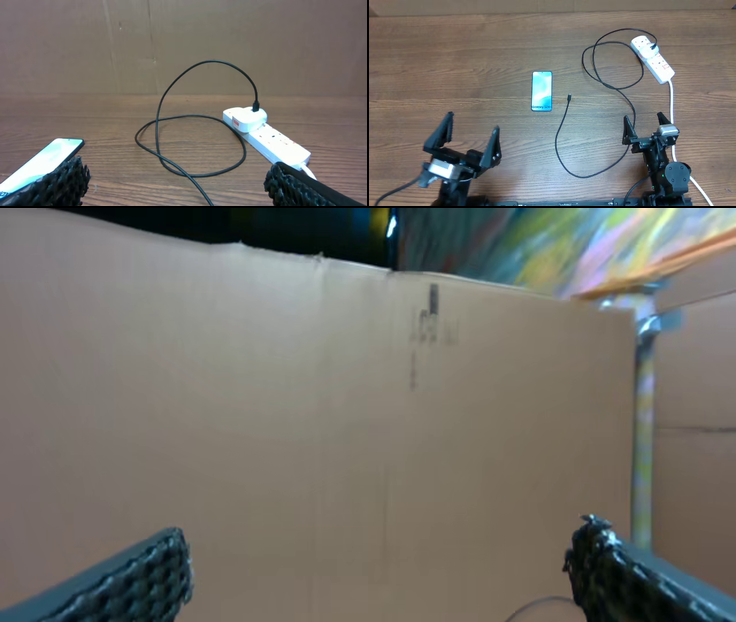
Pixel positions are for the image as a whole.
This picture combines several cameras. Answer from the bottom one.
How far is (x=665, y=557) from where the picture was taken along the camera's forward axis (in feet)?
3.076

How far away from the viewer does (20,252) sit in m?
0.547

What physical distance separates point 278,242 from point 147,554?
0.987m

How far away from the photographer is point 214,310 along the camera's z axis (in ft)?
2.090

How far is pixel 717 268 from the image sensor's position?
2.814 feet

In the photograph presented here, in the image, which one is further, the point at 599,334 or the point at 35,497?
the point at 599,334

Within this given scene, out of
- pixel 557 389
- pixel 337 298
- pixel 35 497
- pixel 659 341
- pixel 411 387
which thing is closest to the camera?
pixel 35 497

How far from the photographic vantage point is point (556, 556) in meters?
0.872

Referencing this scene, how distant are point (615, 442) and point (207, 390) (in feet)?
3.193

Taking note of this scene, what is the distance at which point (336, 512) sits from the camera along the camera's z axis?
2.281ft

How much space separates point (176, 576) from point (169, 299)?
64.3 cm

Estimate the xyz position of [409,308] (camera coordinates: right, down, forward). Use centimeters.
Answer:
(8.4, -21.9, 76.5)

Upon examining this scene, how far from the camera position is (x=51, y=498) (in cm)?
54.7

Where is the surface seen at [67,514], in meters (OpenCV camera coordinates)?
(-0.451, 0.148, 0.553)

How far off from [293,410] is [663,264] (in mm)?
1015

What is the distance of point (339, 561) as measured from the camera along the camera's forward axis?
694 millimetres

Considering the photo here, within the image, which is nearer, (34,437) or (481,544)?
(34,437)

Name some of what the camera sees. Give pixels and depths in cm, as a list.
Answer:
- cardboard wall (344, 381): 71.0 cm
